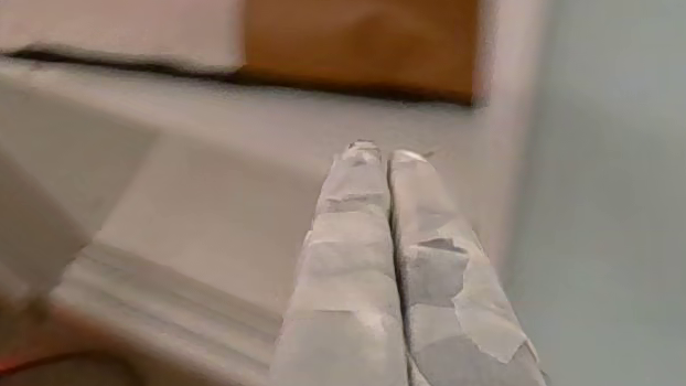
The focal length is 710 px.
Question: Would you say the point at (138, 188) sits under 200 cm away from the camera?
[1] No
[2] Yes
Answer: [2]

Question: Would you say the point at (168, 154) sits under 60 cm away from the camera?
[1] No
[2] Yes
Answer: [1]

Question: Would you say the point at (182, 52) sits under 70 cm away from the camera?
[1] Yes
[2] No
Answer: [1]

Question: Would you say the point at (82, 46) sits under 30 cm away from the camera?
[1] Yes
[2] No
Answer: [2]

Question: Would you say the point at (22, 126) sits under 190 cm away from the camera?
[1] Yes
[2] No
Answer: [1]

